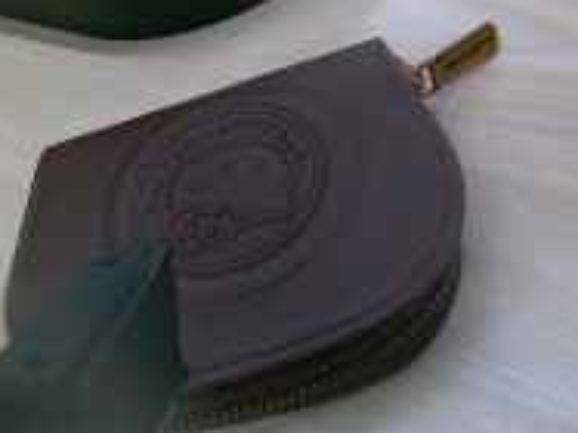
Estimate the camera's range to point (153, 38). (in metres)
0.246 metres
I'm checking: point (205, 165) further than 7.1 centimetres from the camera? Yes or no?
yes
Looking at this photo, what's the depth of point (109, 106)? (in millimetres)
233 millimetres
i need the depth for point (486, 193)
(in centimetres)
16.8 centimetres
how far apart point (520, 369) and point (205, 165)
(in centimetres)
8.7 centimetres
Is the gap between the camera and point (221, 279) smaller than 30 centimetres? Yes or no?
yes
